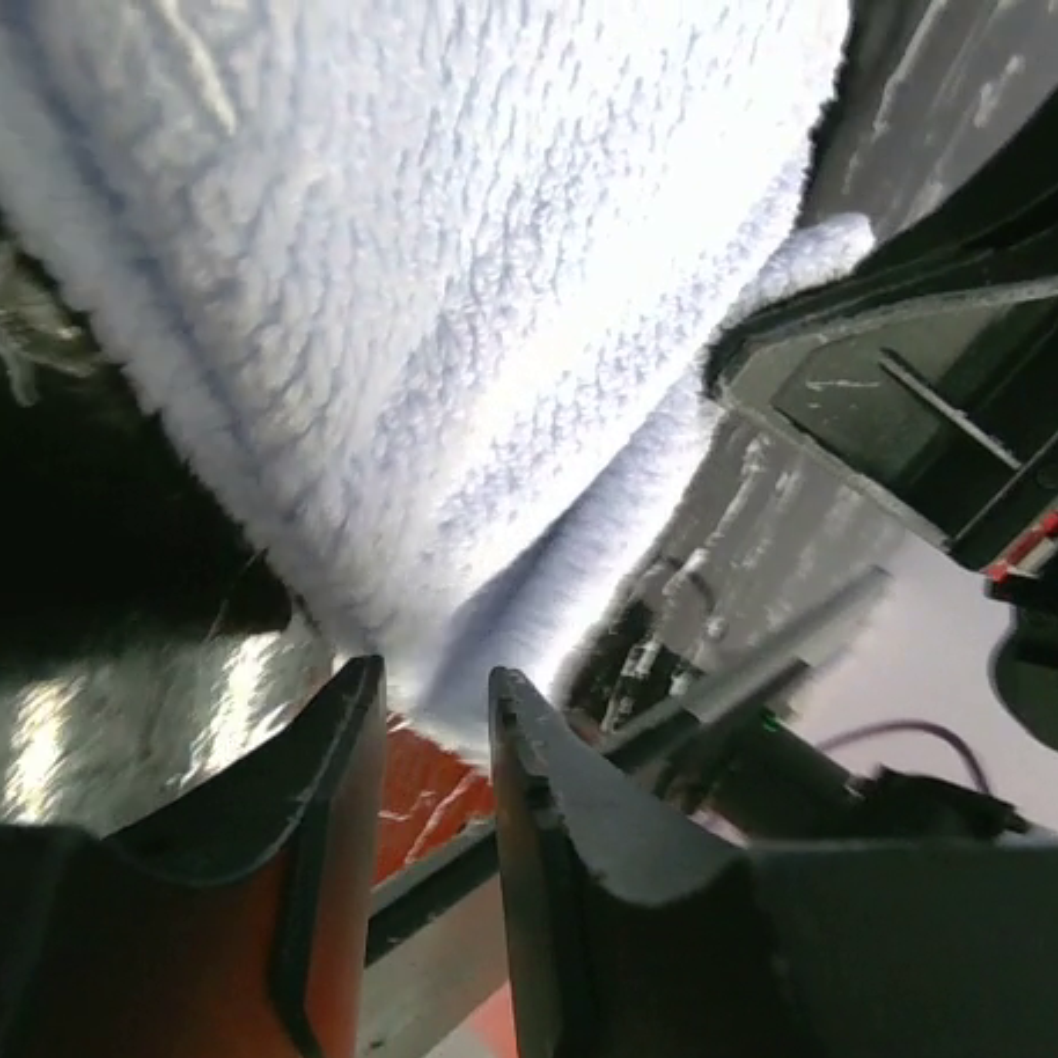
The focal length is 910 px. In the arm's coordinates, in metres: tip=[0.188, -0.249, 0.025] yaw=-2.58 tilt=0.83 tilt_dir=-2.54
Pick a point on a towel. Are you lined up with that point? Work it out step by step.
Towel: at (413, 255)
Going straight down, the gripper lands at: (409, 661)
Error right in the image ≈ 0.008 m
Error up in the image ≈ 0.069 m
Image right, in the arm's axes = (cos(yaw), sin(yaw)) = (cos(-2.58), sin(-2.58)) = (-0.846, -0.533)
Image up, in the arm's axes = (-sin(yaw), cos(yaw)) = (0.533, -0.846)
Move = error right * image right + error up * image up = 0.008 * (-0.846, -0.533) + 0.069 * (0.533, -0.846) = (0.030, -0.063) m
Goal = tip + move = (0.188, -0.249) + (0.030, -0.063) = (0.218, -0.312) m
Distance to move = sqrt(0.030^2 + (-0.063)^2) = 0.070 m
Lined up (within 0.02 m)? 0.070 >= 0.02, so no
